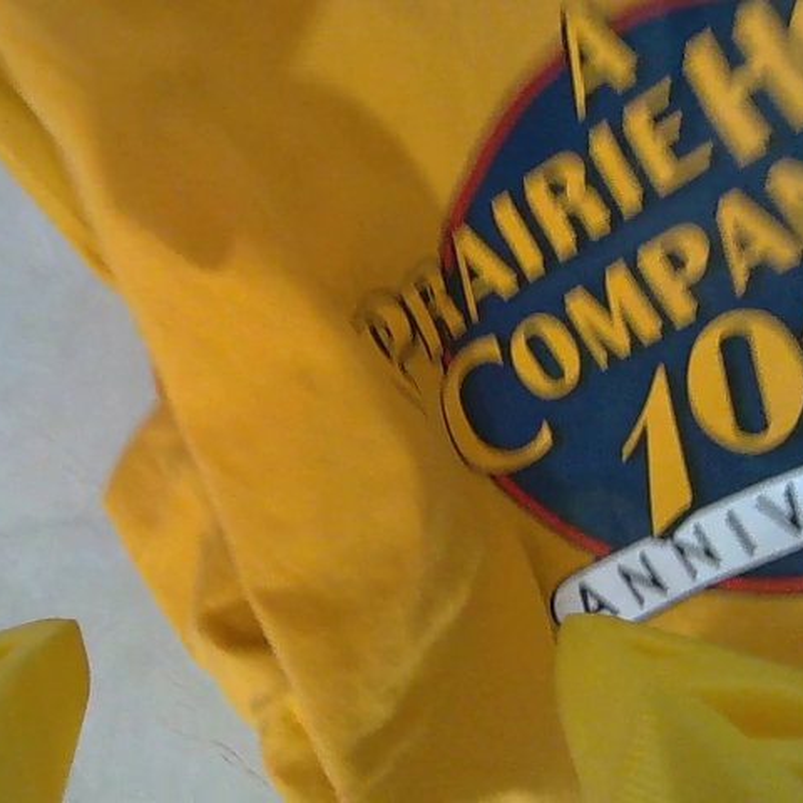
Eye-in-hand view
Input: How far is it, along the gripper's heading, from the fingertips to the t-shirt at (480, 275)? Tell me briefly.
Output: It's 12.0 centimetres.
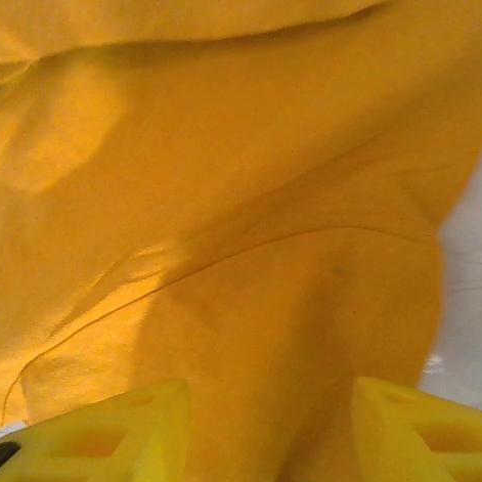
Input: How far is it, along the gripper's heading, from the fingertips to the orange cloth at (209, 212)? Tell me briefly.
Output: It's 5.4 centimetres.
